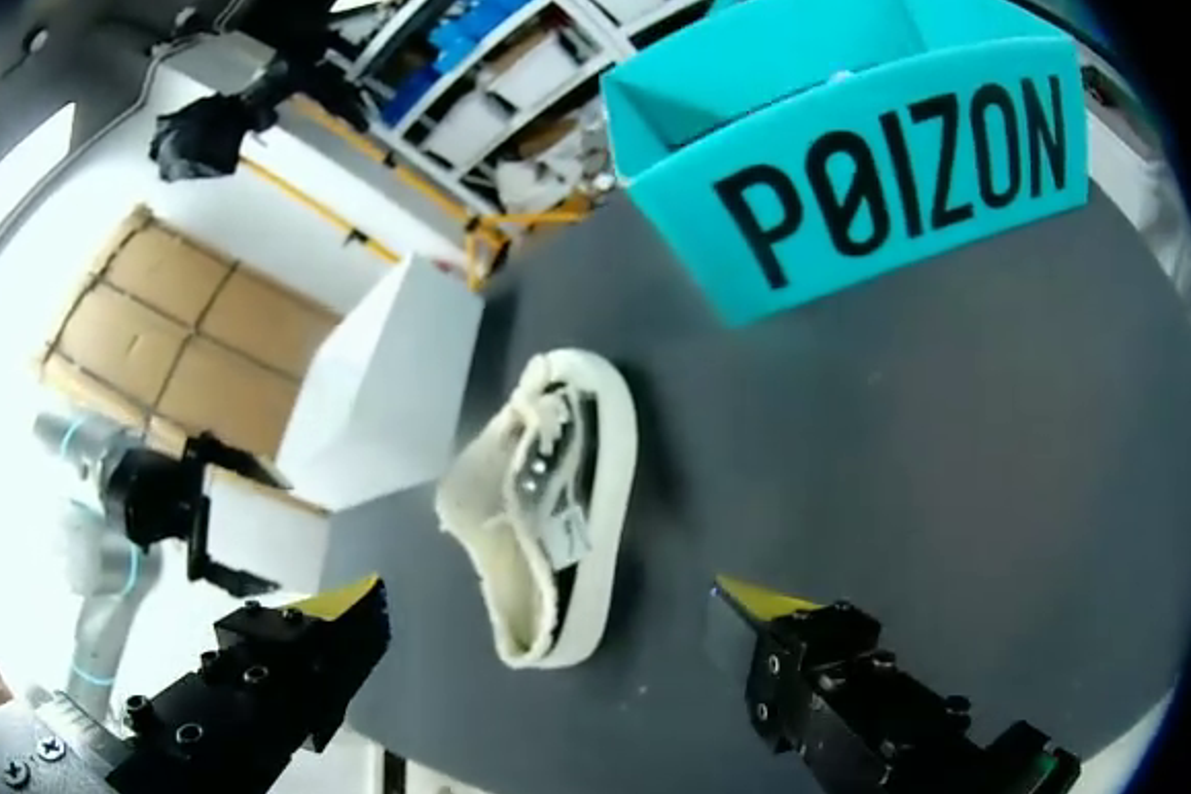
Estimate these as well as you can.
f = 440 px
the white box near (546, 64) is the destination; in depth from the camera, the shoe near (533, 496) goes farther
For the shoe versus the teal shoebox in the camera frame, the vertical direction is down.
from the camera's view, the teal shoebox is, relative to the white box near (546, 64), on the right.
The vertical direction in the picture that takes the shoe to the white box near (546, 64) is up.
